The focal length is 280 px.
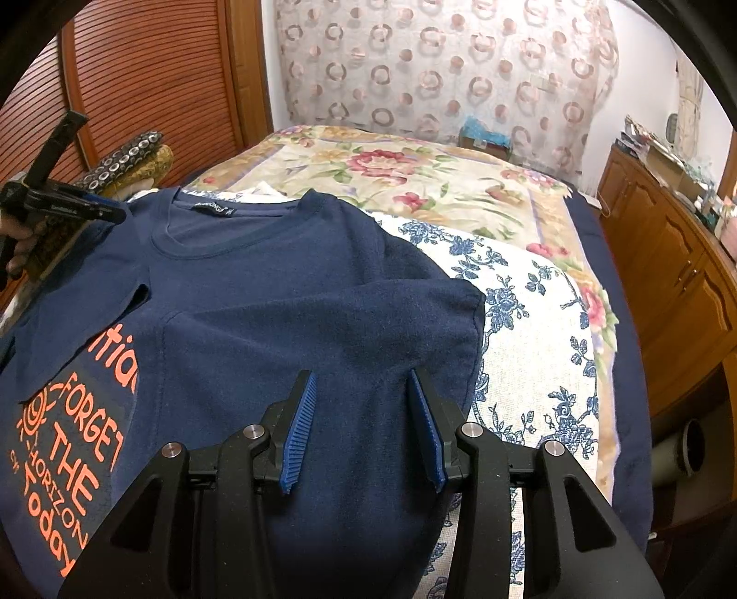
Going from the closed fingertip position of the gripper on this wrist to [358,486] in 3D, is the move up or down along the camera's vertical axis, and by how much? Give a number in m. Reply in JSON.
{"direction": "down", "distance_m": 0.033}

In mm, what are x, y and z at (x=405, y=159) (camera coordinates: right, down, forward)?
(171, -569, 988)

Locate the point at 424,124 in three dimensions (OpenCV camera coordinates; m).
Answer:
(0.418, -1.215, 1.585)

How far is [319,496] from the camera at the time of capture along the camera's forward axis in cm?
9.2

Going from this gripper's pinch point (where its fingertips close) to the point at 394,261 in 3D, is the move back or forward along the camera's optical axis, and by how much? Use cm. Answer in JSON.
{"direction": "forward", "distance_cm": 3.3}

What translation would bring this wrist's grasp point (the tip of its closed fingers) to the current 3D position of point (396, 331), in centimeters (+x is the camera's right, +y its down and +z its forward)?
(1.5, -2.4, 0.1)

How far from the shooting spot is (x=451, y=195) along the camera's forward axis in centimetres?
79.8

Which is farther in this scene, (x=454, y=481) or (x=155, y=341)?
(x=155, y=341)

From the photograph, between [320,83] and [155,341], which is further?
[320,83]

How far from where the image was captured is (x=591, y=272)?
0.577m

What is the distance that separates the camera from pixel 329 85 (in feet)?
5.126

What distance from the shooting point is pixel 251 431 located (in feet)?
0.251

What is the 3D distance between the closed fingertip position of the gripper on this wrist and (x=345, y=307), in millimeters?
40

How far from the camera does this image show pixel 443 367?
4.78 inches

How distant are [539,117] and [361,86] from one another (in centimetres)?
118.5

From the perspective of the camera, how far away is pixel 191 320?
0.471ft

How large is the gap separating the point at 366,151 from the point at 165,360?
3.729 ft

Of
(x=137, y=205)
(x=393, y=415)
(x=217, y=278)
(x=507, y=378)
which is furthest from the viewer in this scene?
(x=137, y=205)

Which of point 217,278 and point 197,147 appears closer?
point 217,278

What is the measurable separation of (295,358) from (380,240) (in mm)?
92

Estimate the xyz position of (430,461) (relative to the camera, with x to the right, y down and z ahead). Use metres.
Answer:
(0.021, 0.047, 0.074)

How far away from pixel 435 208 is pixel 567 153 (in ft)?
4.675

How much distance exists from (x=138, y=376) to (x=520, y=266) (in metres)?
0.264

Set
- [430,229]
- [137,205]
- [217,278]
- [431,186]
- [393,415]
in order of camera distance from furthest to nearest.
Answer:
1. [431,186]
2. [137,205]
3. [430,229]
4. [217,278]
5. [393,415]

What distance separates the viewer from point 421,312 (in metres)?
0.136

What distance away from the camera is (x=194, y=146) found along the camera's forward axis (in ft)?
2.865

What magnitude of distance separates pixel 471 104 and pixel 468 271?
182.9cm
